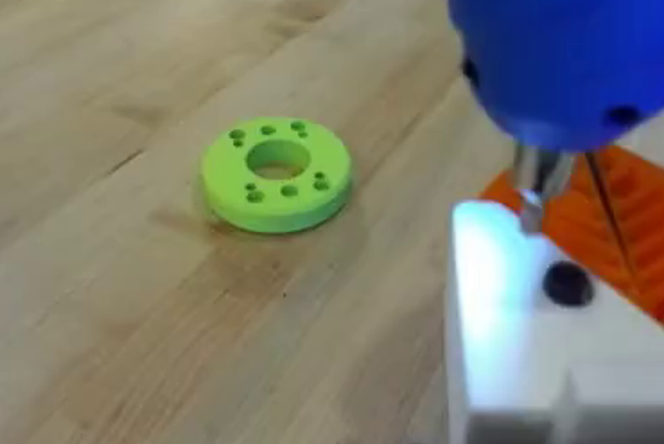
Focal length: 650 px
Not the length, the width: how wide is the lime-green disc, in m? 0.086m
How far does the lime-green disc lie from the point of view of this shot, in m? 0.414m
